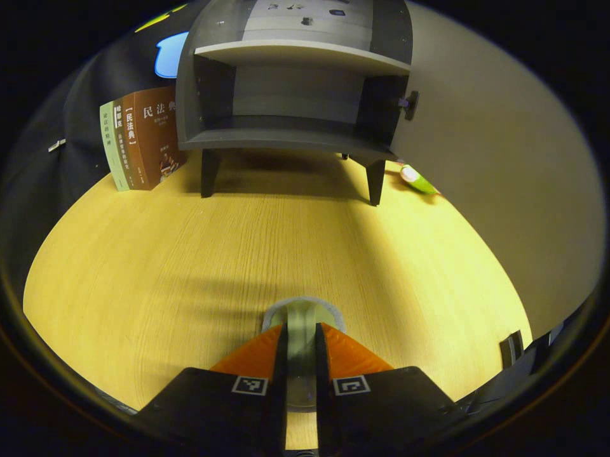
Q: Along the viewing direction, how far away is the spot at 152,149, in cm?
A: 31.6
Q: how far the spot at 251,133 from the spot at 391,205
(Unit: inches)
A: 12.5
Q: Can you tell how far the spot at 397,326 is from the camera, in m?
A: 0.199
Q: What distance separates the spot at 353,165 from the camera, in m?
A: 0.546
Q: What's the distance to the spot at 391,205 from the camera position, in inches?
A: 16.0
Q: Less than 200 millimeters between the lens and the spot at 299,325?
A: Yes
